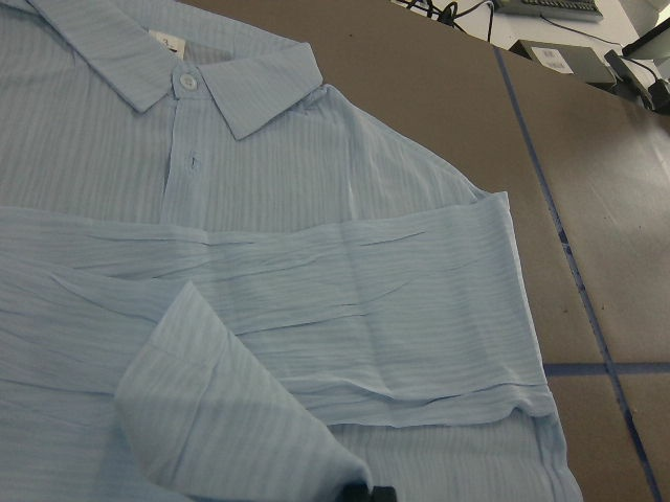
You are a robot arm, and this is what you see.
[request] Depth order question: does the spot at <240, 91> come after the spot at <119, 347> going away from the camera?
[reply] yep
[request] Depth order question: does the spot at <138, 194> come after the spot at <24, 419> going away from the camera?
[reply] yep
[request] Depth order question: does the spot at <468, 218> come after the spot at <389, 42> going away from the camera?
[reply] nope
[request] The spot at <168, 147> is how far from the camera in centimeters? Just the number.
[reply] 31.2
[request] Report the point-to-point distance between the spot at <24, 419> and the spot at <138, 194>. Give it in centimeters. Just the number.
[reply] 13.4
